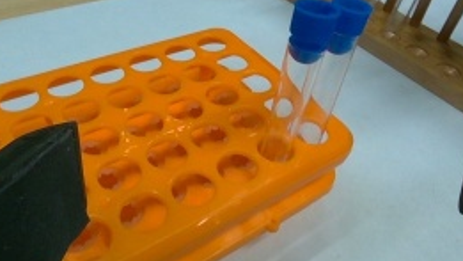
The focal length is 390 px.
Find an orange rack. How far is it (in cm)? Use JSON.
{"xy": [164, 100], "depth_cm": 19.7}
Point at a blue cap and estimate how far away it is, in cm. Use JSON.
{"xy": [314, 16], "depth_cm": 12.9}
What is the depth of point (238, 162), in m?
0.18
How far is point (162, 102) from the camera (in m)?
0.20
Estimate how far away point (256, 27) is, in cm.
35.9
